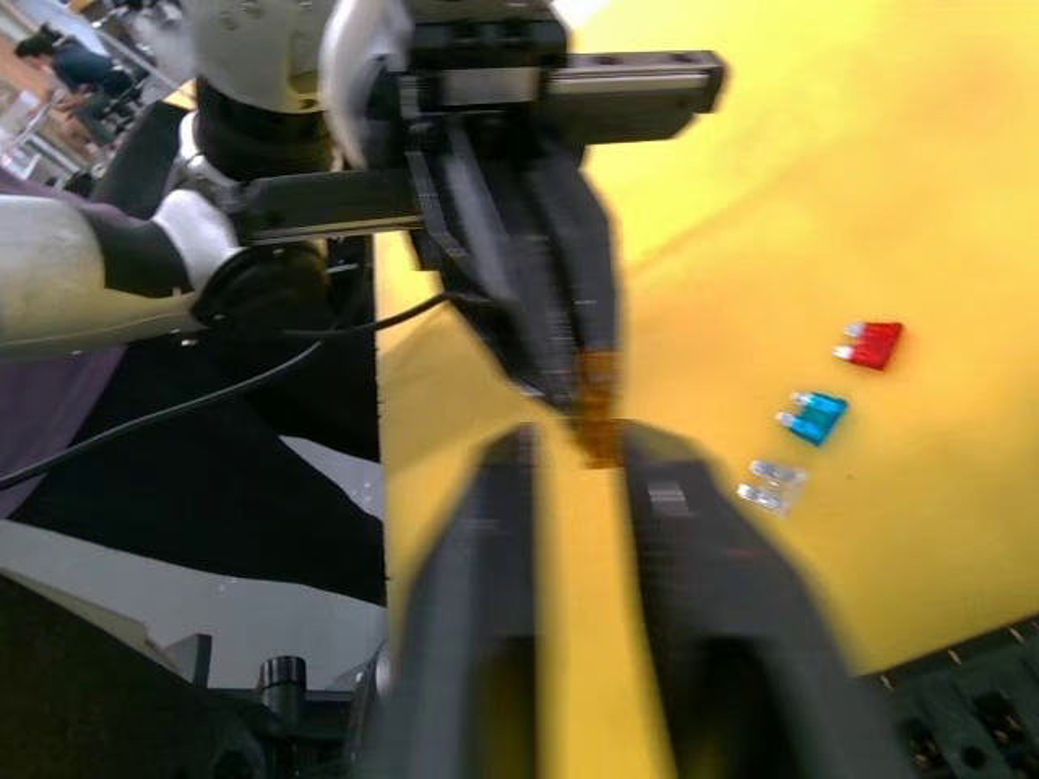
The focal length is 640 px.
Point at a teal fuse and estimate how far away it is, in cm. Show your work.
Pixel: (820, 414)
Opposite edges: (797, 434), (823, 395)
Apparent size = √((823 - 797)² + (434 - 395)²) = 47 px
Real size ≈ 1.7 cm
Distance = focal length · real size / apparent size = 640 · 1.7 / 47 = 23.1 cm
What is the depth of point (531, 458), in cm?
8.3
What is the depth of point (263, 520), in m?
0.798
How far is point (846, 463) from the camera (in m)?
0.209
